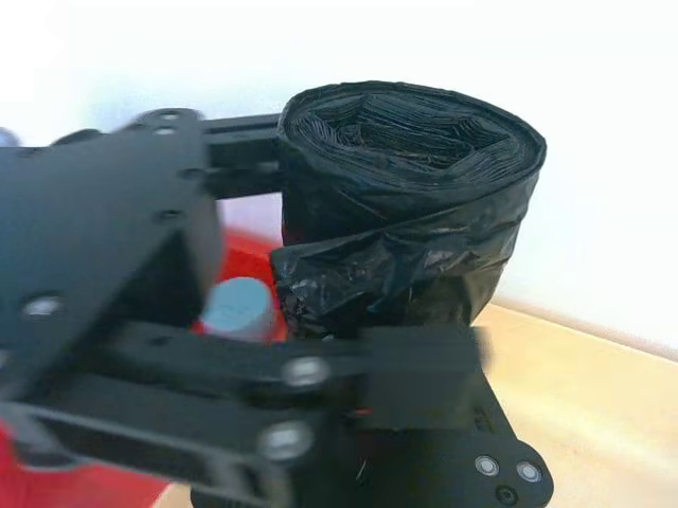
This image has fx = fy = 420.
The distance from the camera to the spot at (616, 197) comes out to 0.20 meters.
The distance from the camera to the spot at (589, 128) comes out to 0.18 meters.
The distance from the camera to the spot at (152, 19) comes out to 0.29 meters.
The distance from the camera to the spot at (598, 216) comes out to 0.21 meters.
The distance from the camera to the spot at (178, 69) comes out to 0.31 meters.
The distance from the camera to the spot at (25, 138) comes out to 0.54 meters.
